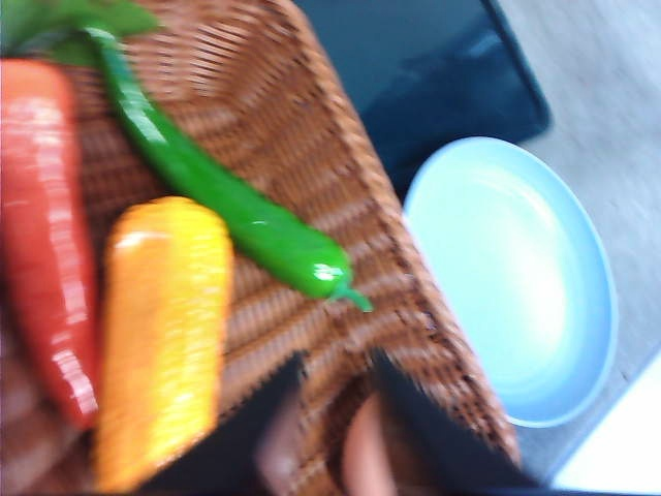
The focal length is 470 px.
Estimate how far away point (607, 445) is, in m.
0.36
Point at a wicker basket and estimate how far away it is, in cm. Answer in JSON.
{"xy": [240, 71], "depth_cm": 26.1}
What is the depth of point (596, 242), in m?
0.39
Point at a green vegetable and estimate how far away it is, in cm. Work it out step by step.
Pixel: (300, 253)
Opposite edges: (102, 71), (341, 296)
Span in pixels = sqrt((341 - 102)^2 + (296 - 71)^2) = 328 px
Actual span ≈ 14.7 cm
Distance from the camera = focal length * actual span / span in pixels = 470 * 14.7 / 328 = 21.1 cm
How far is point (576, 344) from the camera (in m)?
0.36
